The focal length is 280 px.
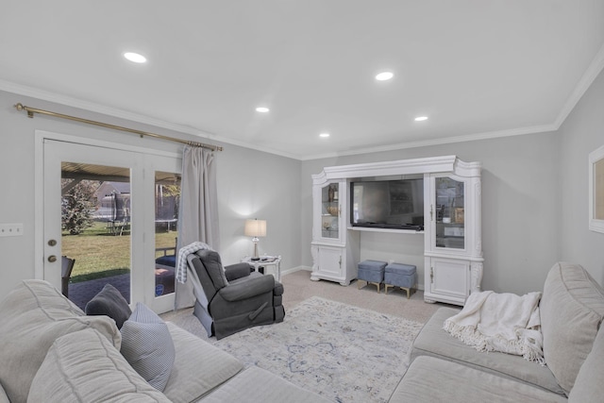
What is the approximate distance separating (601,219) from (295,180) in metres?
4.53

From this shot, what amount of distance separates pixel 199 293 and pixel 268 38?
8.44 feet

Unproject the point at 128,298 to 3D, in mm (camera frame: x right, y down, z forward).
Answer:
(-2054, 1153, 3291)

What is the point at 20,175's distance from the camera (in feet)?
8.34

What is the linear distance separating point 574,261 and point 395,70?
2780 mm

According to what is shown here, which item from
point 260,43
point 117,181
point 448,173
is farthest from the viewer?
point 448,173

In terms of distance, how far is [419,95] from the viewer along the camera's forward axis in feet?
8.93

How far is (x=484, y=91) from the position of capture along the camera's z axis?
2607mm

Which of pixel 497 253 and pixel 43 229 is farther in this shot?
pixel 497 253

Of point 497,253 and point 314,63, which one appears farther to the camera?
point 497,253

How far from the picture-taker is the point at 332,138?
14.5 ft

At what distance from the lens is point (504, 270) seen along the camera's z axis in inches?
155

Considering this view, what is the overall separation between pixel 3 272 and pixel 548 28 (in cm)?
455

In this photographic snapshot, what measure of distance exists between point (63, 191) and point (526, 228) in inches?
221

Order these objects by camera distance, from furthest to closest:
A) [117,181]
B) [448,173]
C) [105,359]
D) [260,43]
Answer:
[448,173]
[117,181]
[260,43]
[105,359]

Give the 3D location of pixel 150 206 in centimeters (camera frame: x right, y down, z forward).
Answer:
(-189, 6, 346)

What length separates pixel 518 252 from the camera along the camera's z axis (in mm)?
3855

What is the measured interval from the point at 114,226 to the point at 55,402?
294cm

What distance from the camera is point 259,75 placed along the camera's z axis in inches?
90.5

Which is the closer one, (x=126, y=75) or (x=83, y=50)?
(x=83, y=50)

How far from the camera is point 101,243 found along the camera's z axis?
3.07m

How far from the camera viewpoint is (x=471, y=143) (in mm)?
4180

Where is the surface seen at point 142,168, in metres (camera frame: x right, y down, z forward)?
(-1.95, -0.41, 3.40)
